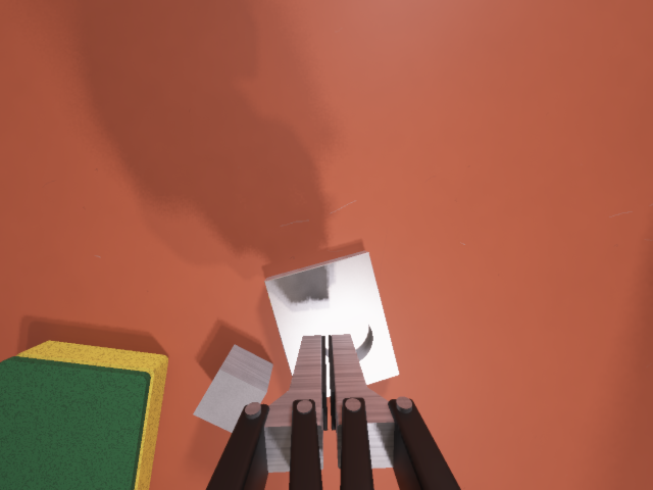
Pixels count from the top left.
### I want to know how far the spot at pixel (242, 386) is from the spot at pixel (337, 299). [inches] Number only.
3

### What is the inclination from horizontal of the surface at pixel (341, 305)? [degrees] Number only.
0

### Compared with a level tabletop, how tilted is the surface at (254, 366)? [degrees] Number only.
90

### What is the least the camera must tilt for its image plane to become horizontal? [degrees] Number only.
6

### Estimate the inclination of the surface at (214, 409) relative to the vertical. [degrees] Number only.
90

